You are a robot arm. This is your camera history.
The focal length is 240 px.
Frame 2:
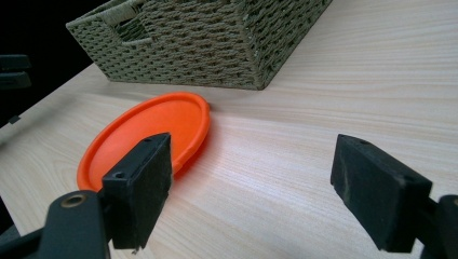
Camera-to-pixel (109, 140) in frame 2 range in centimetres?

Depth: 28.3 cm.

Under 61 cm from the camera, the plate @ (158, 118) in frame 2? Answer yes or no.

yes

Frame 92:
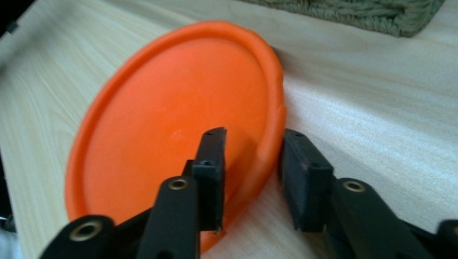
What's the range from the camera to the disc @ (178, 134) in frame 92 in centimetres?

13.8 cm from the camera.

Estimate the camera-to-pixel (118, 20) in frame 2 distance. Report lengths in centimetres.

It's about 31.6 cm away.

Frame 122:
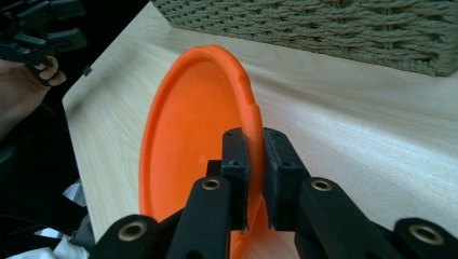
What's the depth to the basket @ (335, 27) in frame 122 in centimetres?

15.4 cm, roughly.

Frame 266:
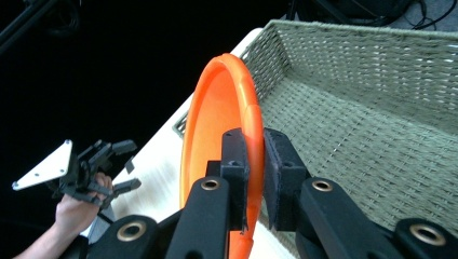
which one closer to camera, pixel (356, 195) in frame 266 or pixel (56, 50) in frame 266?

Pixel (356, 195) in frame 266 is closer to the camera.

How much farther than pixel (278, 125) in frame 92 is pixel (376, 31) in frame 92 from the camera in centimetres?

About 3.1 cm.

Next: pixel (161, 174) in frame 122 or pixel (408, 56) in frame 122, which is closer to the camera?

pixel (408, 56) in frame 122

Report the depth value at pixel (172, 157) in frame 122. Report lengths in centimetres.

20.5 cm.

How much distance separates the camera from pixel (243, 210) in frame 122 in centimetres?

The depth is 7.8 cm.

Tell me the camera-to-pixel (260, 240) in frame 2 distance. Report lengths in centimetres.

I'd say 14.7 cm.

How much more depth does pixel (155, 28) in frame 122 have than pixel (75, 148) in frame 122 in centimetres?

About 9.3 cm further away.

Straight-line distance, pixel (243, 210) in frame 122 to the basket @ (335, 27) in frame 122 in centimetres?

About 13.8 cm.

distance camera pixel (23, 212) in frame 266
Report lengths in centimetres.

Roughly 107.0 cm from the viewpoint.

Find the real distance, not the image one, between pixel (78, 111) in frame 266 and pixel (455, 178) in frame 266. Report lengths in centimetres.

That's roughly 121.2 cm.

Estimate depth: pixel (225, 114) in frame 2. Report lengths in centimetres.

I'd say 25.5 cm.

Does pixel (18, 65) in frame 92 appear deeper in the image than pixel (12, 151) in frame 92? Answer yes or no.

yes

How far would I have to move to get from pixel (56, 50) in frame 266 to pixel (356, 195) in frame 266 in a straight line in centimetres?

I get 111.3 cm.

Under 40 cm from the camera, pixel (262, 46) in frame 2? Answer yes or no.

yes

